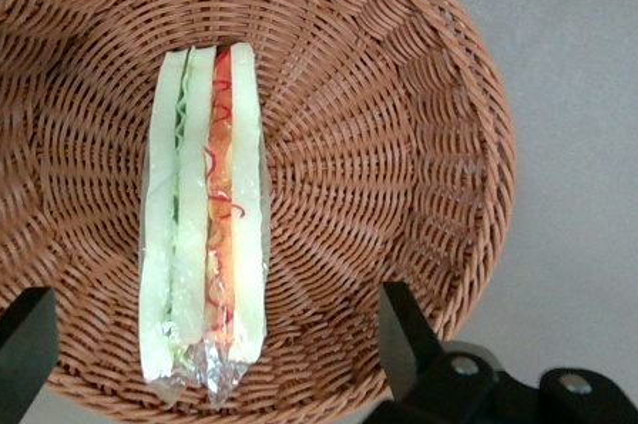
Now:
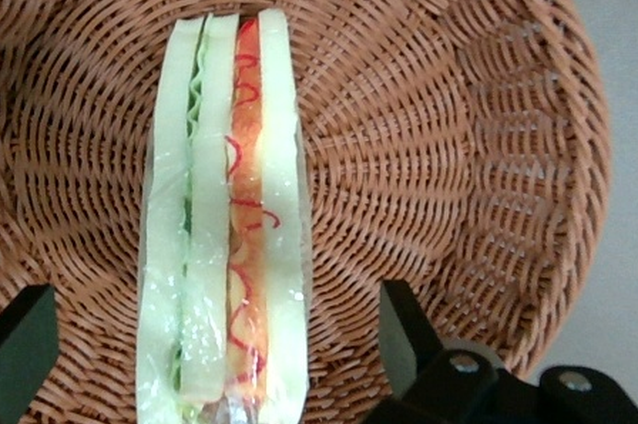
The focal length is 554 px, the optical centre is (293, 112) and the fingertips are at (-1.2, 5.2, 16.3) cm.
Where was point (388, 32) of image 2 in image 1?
[339, 55]
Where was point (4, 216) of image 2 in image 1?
[33, 210]
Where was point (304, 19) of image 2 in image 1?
[269, 47]
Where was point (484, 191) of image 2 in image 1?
[425, 183]
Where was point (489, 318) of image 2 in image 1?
[427, 285]
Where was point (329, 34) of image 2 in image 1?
[291, 59]
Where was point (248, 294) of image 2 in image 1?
[220, 267]
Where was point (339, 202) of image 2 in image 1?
[304, 194]
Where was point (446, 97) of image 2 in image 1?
[390, 107]
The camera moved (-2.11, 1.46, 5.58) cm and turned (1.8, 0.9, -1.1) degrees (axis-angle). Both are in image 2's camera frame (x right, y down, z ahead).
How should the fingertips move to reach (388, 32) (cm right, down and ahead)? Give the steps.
Match in image 1: (339, 55)
Lens distortion: small
With the camera's turn undone = (339, 55) rotated by (-1.8, -0.9, 1.1) degrees = (331, 73)
Parallax in x = 331 - 388 = -57 px
Pixels from centre = 331 - 293 = 38 px
Depth = (focal length * move right - pixels from centre * move ahead) / parallax = (554 * (-2.11) - 38 * 5.58) / (-57) = (-1168.94 - 212.04) / (-57) = -1380.98 / (-57) = 24.2 cm
Right of the camera = (x - centre x) * depth / focal length = (388 - 293) * 24.2 / 554 = 4.1 cm
Down from the camera = (y - centre y) * depth / focal length = (32 - 112) * 24.2 / 554 = -3.5 cm
From the fingertips = (right, down, depth) - fingertips = (4.1, -3.5, 24.2) - (-1.2, 5.2, 16.3) = (5.3, -8.7, 7.9) cm
Between the fingers? no
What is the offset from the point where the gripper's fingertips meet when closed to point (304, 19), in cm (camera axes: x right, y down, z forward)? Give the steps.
Match in image 1: (269, 47)
Lens distortion: small
With the camera's turn undone = (269, 47) rotated by (-1.8, -0.9, 1.1) degrees = (261, 64)
Parallax in y = 64 - 19 = 45 px
Pixels from centre = 64 - 112 = -48 px
Depth = (focal length * move down - pixels from centre * move ahead) / parallax = (554 * 1.46 - (-48) * 5.58) / 45 = (808.84 - (-267.84)) / 45 = 1076.68 / 45 = 23.9 cm
Right of the camera = (x - centre x) * depth / focal length = (304 - 293) * 23.9 / 554 = 0.5 cm
Down from the camera = (y - centre y) * depth / focal length = (19 - 112) * 23.9 / 554 = -4.0 cm
From the fingertips = (right, down, depth) - fingertips = (0.5, -4.0, 23.9) - (-1.2, 5.2, 16.3) = (1.7, -9.2, 7.6) cm
Between the fingers? no
